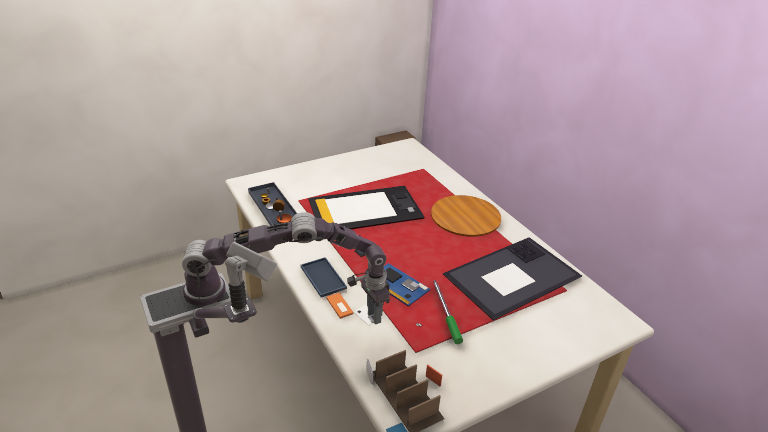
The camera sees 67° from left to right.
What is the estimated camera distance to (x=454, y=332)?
2.00m

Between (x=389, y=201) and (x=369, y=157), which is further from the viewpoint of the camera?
(x=369, y=157)

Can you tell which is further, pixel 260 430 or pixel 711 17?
pixel 260 430

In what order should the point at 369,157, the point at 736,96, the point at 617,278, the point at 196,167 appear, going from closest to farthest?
the point at 736,96
the point at 617,278
the point at 369,157
the point at 196,167

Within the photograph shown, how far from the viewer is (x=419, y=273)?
7.557 ft

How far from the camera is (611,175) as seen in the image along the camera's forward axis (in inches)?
103.42

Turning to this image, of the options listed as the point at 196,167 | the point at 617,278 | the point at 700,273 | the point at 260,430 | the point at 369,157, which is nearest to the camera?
the point at 700,273

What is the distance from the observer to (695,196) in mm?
2283

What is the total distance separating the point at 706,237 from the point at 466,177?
5.244 ft

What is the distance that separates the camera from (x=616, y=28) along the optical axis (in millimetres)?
2409

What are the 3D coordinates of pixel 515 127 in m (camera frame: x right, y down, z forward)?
(0.712, -0.479, 3.124)

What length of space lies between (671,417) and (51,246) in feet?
10.66

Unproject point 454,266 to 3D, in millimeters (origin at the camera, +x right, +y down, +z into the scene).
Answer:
(287, 205, 2348)

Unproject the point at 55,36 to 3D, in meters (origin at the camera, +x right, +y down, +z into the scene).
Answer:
(-1.489, -0.814, 2.616)

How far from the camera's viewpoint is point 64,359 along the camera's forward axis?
281.8 centimetres

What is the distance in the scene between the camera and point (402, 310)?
6.976 ft

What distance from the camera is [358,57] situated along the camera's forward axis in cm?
344.2

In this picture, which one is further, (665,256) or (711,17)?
(665,256)

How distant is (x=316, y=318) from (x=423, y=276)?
1.535 feet

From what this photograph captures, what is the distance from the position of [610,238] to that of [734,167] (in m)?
0.71

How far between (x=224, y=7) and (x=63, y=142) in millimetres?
1047

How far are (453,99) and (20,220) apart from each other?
8.161 feet

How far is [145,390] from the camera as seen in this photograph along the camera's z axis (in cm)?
268.8
